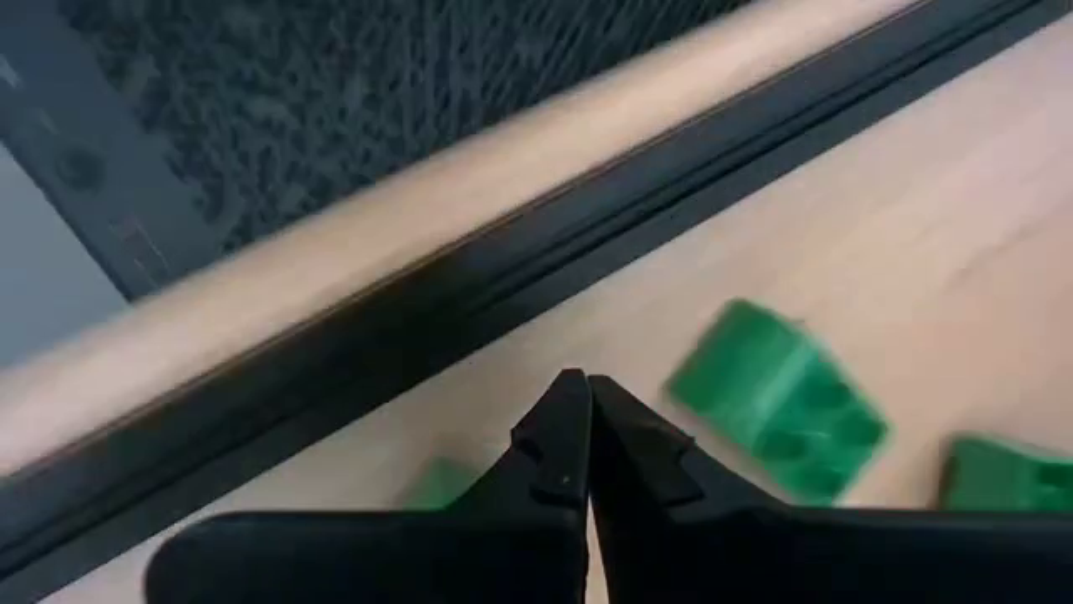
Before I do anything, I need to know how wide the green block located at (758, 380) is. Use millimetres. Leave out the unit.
31
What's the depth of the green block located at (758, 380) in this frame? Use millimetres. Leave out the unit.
132
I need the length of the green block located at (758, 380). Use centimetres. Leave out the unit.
5.4
